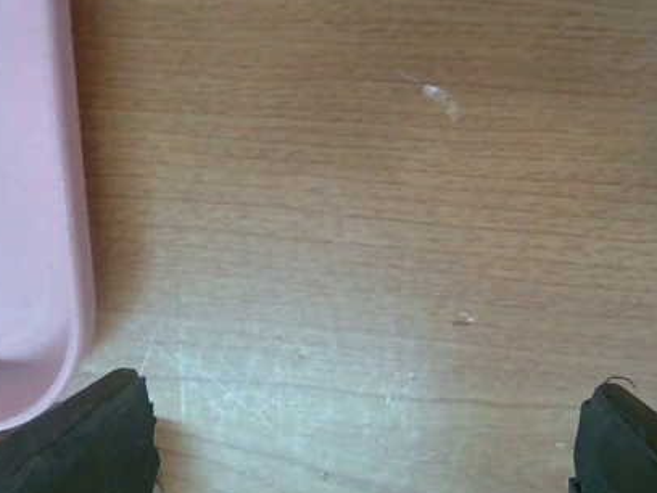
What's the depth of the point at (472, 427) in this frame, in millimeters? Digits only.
142
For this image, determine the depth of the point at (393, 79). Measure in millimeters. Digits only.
116
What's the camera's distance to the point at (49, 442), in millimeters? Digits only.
71
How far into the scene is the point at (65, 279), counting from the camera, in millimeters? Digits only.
143
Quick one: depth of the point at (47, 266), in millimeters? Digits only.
143
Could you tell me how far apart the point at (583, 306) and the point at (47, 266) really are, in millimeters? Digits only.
115
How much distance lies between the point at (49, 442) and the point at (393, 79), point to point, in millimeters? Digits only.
81
